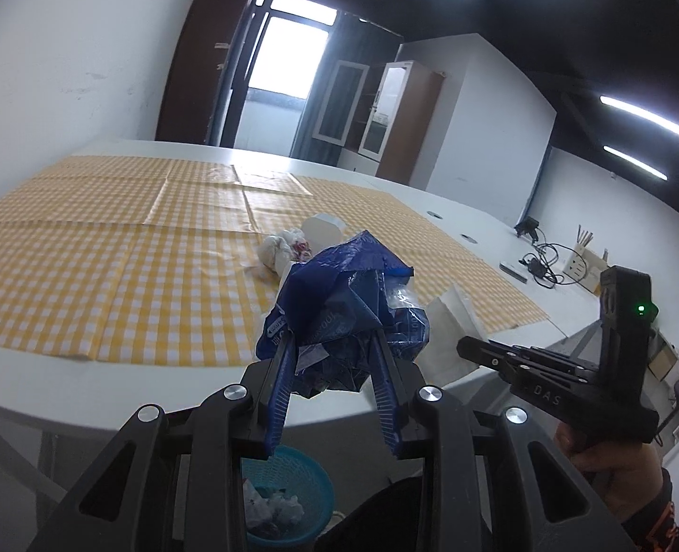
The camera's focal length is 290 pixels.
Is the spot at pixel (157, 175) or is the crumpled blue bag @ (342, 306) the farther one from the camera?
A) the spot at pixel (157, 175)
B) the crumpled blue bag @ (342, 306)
A)
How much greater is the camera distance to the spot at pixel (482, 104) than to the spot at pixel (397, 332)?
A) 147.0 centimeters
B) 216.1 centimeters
B)
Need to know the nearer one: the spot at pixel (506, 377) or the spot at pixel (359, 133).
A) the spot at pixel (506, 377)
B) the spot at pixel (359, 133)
A)
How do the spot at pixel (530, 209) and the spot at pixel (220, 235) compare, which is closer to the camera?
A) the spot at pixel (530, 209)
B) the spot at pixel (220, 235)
B)
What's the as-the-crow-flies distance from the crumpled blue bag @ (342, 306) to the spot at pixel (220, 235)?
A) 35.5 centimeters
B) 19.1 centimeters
A)
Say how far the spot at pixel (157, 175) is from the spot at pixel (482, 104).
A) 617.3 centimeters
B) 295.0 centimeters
B)
